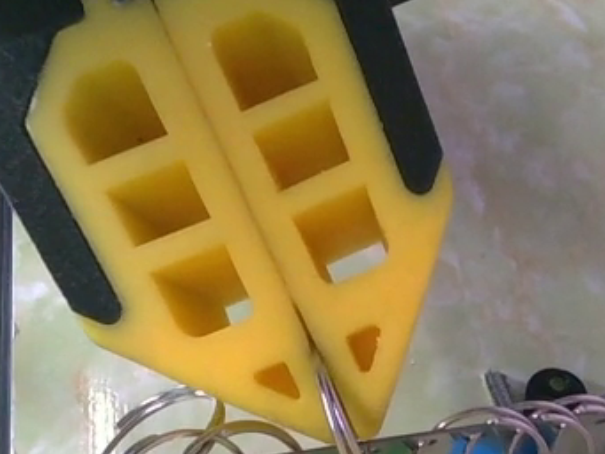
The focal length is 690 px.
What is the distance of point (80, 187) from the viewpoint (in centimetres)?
8.9

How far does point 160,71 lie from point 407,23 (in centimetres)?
28.4

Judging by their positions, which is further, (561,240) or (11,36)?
(561,240)

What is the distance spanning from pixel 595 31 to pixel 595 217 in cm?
11.2

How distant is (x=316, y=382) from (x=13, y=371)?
214 millimetres

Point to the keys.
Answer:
(502, 453)

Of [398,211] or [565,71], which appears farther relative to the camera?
[565,71]

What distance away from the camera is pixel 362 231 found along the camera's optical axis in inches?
3.97

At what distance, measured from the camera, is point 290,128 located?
90 millimetres

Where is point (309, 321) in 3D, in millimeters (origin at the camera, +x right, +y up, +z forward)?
(1, -12, 91)

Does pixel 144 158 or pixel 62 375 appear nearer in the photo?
pixel 144 158

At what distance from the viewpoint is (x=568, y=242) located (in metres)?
0.27

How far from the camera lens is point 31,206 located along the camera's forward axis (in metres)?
0.09

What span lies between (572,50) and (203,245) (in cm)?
29.2

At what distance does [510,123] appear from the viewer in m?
0.31

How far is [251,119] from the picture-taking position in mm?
88

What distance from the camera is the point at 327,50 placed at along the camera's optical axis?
0.09 meters

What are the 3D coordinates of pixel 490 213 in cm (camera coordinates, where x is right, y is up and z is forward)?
(7.8, 0.6, 28.2)
